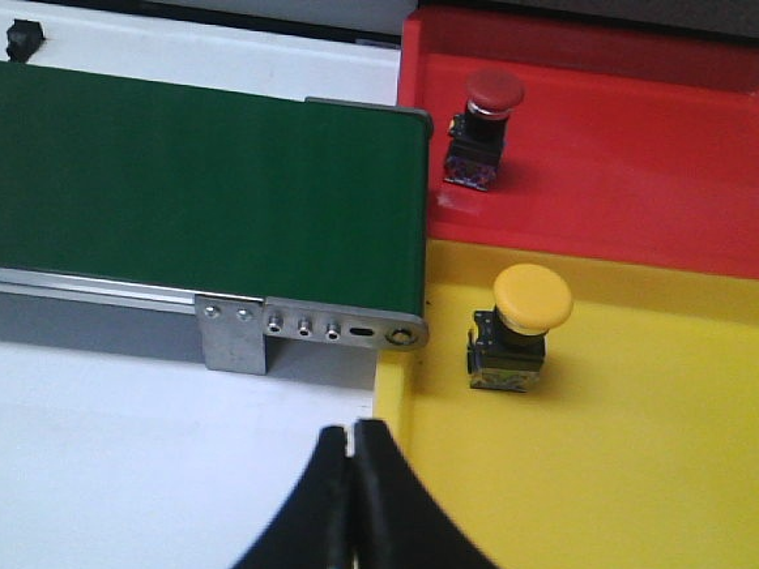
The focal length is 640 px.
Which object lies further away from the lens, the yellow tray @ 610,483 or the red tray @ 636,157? the red tray
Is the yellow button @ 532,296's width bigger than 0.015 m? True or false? true
